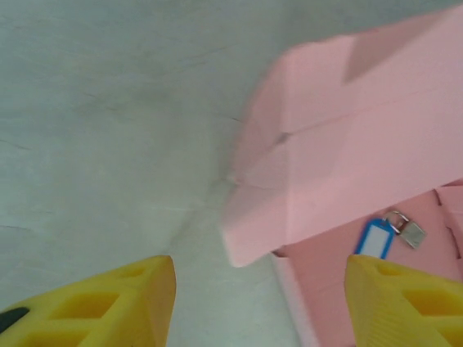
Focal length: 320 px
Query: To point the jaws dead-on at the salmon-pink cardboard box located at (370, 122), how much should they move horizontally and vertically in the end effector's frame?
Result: The in-plane displacement from the gripper axis to the salmon-pink cardboard box located at (370, 122) amounts to 4.8 centimeters right and 2.3 centimeters up.
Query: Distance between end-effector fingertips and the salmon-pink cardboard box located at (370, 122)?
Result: The fingertips are 8.2 centimeters from the salmon-pink cardboard box located at (370, 122).
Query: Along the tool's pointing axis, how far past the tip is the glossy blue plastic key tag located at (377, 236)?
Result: It's 12.5 centimeters.
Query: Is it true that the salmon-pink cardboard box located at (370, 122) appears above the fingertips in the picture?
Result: Yes.
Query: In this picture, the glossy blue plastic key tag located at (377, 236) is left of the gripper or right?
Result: Right, as far as I can tell.
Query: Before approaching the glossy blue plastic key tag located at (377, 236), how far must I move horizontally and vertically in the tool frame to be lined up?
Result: The in-plane displacement from the gripper axis to the glossy blue plastic key tag located at (377, 236) amounts to 9.2 centimeters right and 9.5 centimeters down.
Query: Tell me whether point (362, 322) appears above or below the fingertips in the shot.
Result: Point (362, 322) appears below the fingertips in the shot.
